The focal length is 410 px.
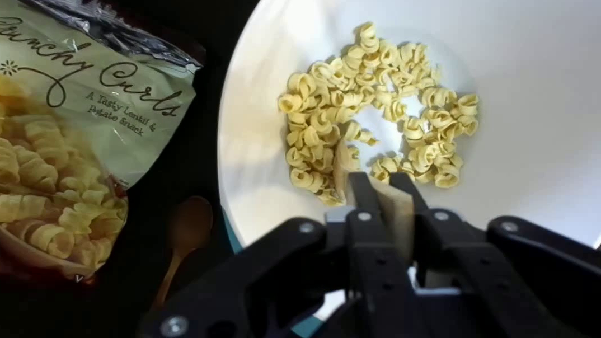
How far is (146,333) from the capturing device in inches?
3.23

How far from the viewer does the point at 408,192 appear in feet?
0.48

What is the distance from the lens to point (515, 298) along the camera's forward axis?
0.08m

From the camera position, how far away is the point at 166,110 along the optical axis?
39.8cm

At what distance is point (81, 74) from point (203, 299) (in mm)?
337

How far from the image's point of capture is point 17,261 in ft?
1.41

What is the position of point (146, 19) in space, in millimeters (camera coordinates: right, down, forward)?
(-148, -144, 397)

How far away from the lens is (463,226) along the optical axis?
0.403ft

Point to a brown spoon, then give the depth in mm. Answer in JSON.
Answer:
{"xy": [190, 224], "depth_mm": 446}

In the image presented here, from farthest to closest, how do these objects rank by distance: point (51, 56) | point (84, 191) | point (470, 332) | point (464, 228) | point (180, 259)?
point (180, 259), point (84, 191), point (51, 56), point (464, 228), point (470, 332)

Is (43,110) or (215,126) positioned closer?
(43,110)

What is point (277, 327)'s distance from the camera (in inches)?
4.38

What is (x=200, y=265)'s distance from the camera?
45.7cm

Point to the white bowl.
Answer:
(551,113)

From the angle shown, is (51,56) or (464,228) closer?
(464,228)

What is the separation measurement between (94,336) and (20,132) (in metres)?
0.24

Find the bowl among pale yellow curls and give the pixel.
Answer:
[320,121]

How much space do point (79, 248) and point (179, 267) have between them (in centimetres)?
10.2

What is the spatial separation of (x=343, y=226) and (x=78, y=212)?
37.9 cm

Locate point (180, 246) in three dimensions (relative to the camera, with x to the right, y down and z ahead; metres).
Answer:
(-0.130, 0.084, 0.451)
